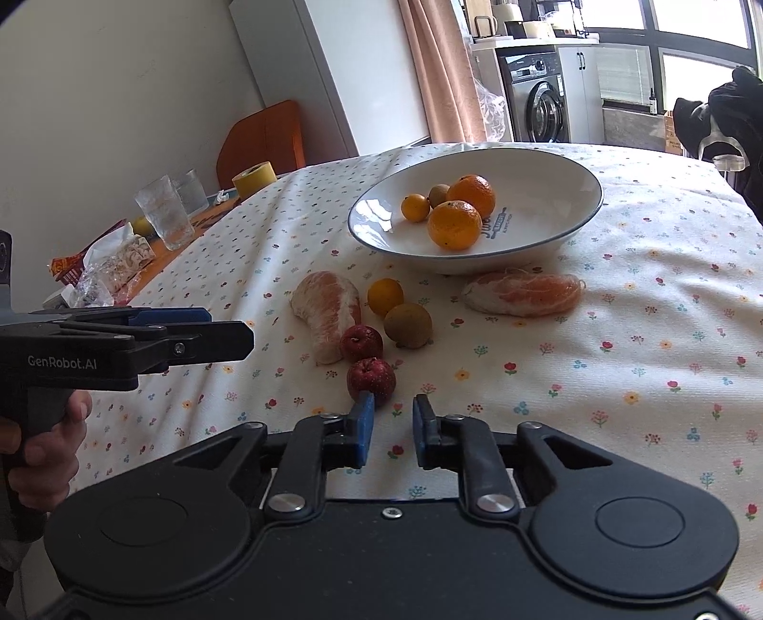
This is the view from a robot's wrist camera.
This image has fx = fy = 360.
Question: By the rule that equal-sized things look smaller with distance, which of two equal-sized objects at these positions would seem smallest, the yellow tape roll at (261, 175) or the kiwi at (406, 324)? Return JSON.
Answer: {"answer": "the yellow tape roll"}

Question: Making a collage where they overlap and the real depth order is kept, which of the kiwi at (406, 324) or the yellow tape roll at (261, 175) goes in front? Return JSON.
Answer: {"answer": "the kiwi"}

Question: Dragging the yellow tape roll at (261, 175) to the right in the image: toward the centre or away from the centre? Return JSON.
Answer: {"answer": "toward the centre"}

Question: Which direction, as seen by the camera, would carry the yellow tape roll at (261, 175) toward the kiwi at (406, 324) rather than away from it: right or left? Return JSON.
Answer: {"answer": "right"}

